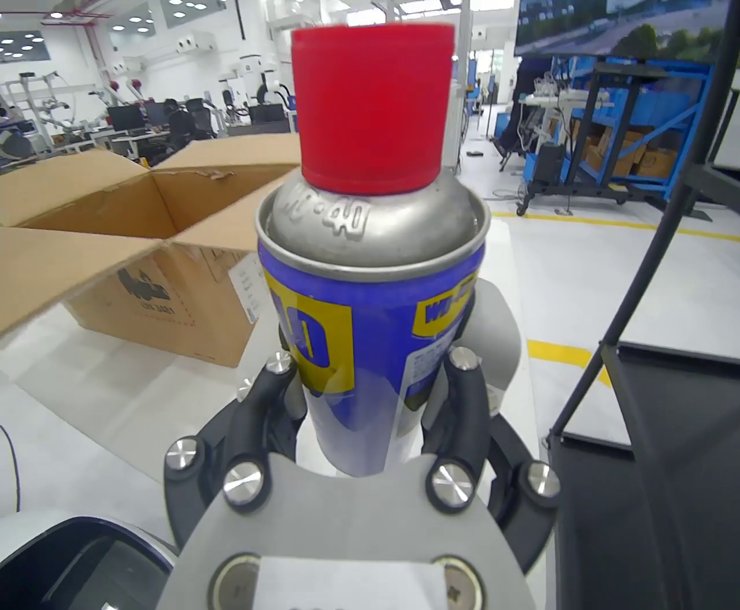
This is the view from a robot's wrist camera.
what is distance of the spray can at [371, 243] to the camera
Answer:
I'd say 0.062 metres.
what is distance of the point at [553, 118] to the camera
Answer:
I'd say 2.299 metres.
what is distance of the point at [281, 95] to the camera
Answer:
I'd say 3.870 metres.
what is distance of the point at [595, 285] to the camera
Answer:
I'd say 1.389 metres.
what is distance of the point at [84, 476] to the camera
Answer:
I'd say 0.739 metres.
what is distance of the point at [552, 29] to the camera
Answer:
I'd say 1.816 metres.
